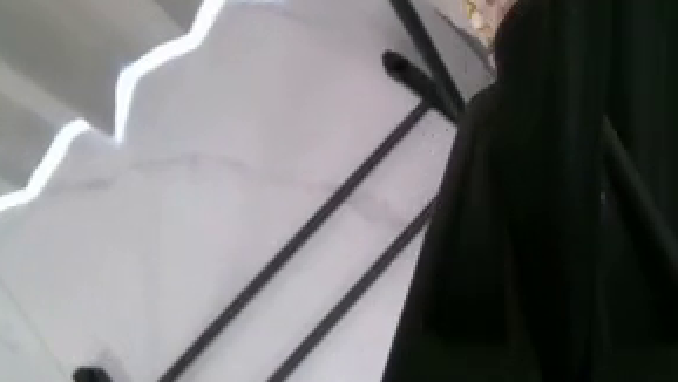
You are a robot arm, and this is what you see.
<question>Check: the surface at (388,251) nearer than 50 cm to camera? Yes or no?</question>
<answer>No</answer>
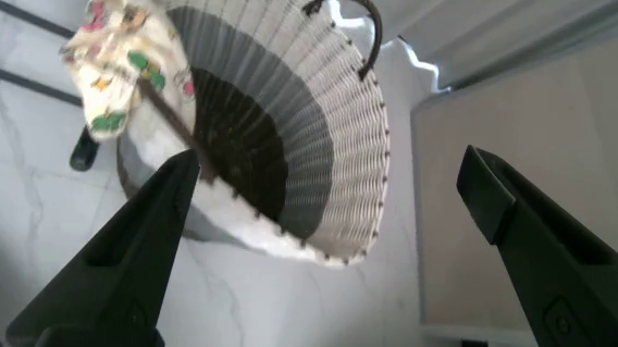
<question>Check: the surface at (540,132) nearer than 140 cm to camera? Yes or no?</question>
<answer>Yes</answer>
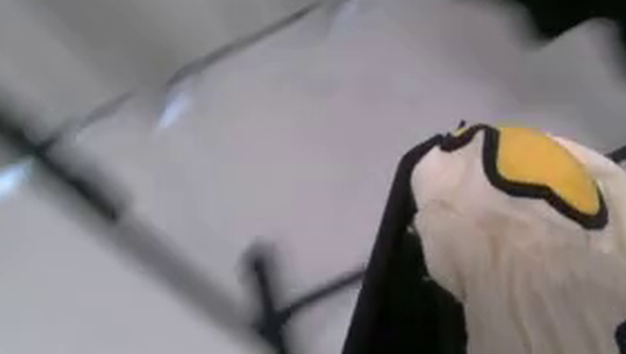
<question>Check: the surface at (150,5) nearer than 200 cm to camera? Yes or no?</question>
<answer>Yes</answer>
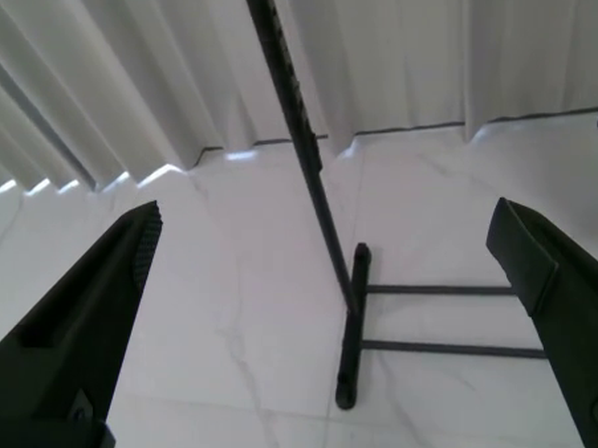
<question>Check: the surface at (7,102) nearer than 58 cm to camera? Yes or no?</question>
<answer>No</answer>
